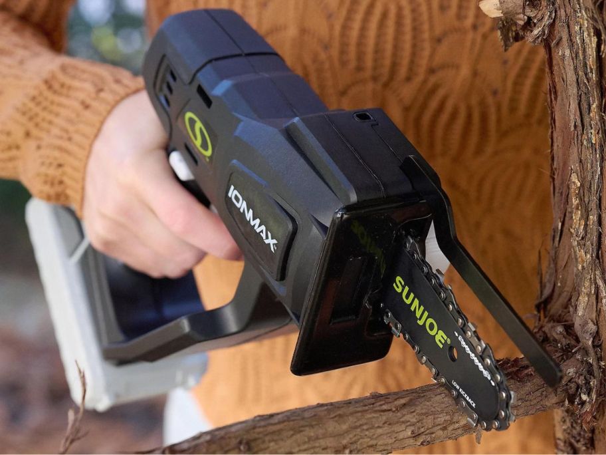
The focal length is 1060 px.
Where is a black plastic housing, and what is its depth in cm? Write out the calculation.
Pixel: (283, 206)
Edge pixels: (163, 23), (383, 356)
Size in the image = √((383 - 163)² + (356 - 23)²) = 399 px
Actual size ≈ 20.8 cm
Distance from the camera = focal length · actual size / size in the image = 1060 · 20.8 / 399 = 55.3 cm
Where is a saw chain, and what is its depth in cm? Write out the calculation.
Pixel: (444, 339)
Edge pixels: (394, 261), (504, 428)
Size in the image = √((504 - 394)² + (428 - 261)²) = 200 px
Actual size ≈ 9.6 cm
Distance from the camera = focal length · actual size / size in the image = 1060 · 9.6 / 200 = 50.9 cm
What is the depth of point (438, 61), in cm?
66.5
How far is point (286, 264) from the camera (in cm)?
54.7
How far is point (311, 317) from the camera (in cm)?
52.4
